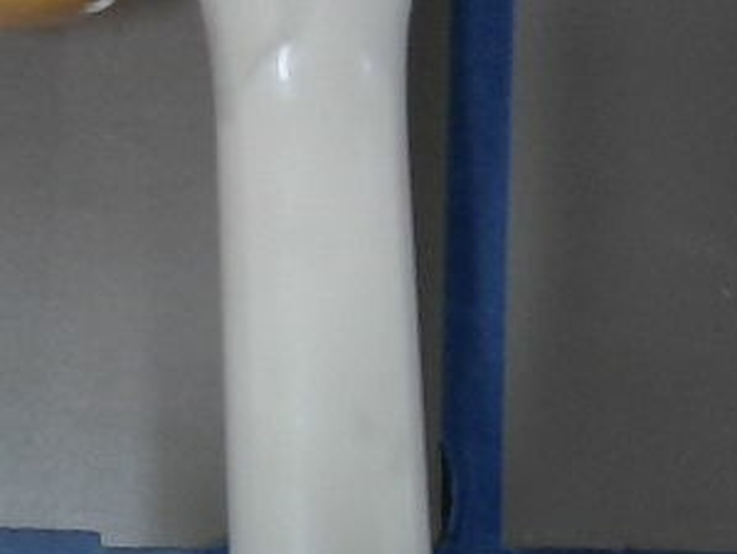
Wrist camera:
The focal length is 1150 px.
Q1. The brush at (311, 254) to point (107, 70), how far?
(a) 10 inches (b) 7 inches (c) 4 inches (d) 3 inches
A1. d

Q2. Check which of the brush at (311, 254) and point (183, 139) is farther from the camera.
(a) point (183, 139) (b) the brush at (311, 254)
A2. a

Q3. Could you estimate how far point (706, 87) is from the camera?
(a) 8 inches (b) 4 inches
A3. a

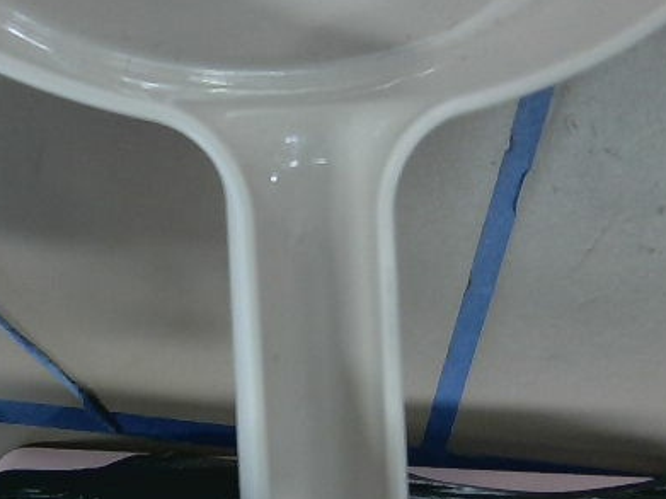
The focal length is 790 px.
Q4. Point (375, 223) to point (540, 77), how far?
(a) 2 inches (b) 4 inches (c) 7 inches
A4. a

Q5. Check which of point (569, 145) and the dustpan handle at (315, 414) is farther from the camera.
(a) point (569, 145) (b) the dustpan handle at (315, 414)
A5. a

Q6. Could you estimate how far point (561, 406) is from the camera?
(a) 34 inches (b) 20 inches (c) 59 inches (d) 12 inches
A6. d

